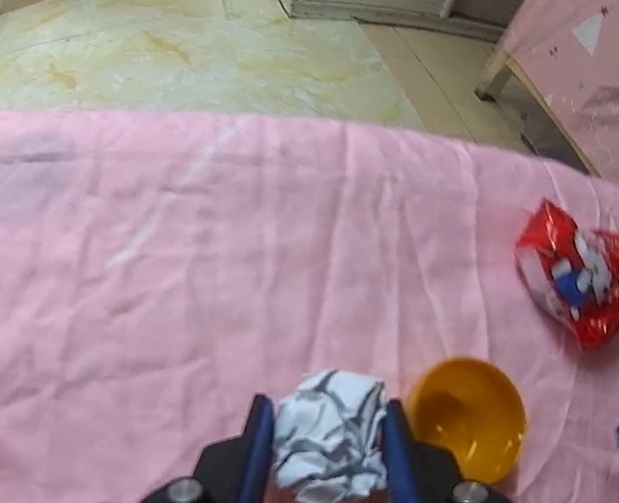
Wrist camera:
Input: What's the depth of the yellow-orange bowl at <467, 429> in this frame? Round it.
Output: 0.13 m or so.
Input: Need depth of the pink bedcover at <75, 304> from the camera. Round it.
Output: 0.13 m.
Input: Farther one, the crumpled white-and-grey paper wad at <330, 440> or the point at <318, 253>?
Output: The farther one is the point at <318, 253>.
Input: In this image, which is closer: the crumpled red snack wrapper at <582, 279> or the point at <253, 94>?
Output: The crumpled red snack wrapper at <582, 279> is nearer the lens.
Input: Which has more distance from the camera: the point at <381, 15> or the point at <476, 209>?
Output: I think the point at <381, 15>.
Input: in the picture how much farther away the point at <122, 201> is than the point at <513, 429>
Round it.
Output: It's 0.04 m deeper.
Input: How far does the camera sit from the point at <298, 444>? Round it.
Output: Its depth is about 0.10 m.
